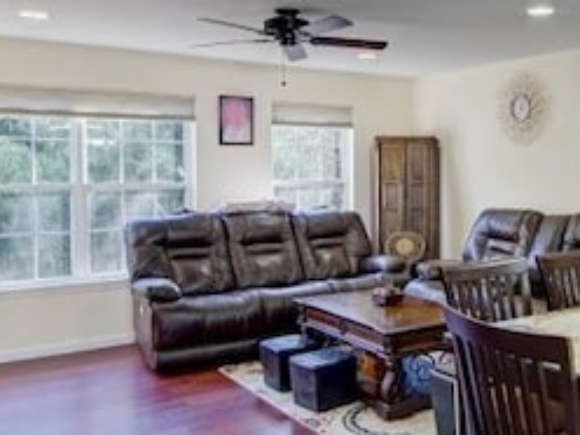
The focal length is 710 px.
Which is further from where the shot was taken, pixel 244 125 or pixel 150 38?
pixel 244 125

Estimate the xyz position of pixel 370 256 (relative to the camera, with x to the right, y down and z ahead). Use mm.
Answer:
(750, 352, 6561)

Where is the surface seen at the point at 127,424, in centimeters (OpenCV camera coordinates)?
(-84, 113, 431)

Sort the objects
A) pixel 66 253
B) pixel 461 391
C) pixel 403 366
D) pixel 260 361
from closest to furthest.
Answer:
pixel 461 391 → pixel 403 366 → pixel 260 361 → pixel 66 253

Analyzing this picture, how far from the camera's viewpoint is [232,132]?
6.63 meters

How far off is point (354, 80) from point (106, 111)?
2.38m

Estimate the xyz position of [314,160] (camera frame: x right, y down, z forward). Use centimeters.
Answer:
(27, -57, 722)

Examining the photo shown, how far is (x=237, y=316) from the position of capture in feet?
17.7

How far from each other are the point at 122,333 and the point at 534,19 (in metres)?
4.11

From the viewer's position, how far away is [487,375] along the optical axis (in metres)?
1.76

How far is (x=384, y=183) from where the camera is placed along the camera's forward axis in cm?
707

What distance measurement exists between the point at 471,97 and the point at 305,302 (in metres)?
3.01

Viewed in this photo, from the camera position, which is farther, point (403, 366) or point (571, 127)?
point (571, 127)

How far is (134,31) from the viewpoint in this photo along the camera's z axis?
17.6 ft

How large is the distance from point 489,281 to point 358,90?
4822 mm

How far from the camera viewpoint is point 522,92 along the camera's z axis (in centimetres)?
606

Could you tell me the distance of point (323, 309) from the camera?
4.60 metres

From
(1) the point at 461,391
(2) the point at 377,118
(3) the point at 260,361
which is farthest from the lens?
(2) the point at 377,118

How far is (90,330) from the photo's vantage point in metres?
6.21

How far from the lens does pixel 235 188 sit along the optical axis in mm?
6688

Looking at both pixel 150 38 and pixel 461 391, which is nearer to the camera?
pixel 461 391

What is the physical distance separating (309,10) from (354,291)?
2.30 m

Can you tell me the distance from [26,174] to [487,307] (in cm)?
442
